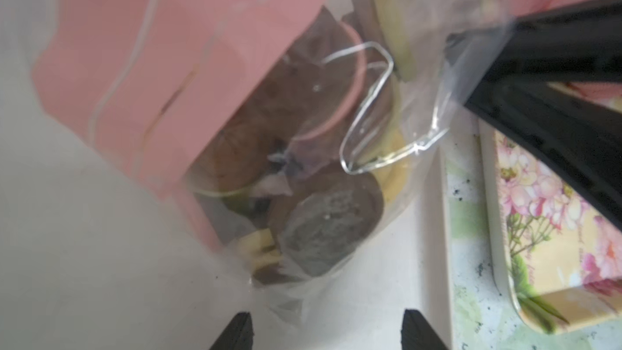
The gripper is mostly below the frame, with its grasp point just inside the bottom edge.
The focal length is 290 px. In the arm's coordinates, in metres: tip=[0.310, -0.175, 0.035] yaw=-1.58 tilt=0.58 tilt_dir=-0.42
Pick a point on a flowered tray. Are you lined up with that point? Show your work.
Flowered tray: at (574, 273)
Going straight down, the gripper lands at: (314, 298)
Error right in the picture ~ 0.142 m
Error up in the picture ~ -0.002 m
Picture right, in the arm's axes = (cos(yaw), sin(yaw)) = (cos(-1.58), sin(-1.58)) = (-0.009, -1.000)
Picture up, in the arm's axes = (-sin(yaw), cos(yaw)) = (1.000, -0.009)
Move = error right * picture right + error up * picture up = 0.142 * (-0.009, -1.000) + (-0.002) * (1.000, -0.009) = (-0.003, -0.142) m
Goal = tip + move = (0.310, -0.175) + (-0.003, -0.142) = (0.307, -0.317) m
Length of the move = sqrt((-0.003)**2 + (-0.142)**2) = 0.142 m
Lined up (within 0.02 m)? 0.142 >= 0.02, so no
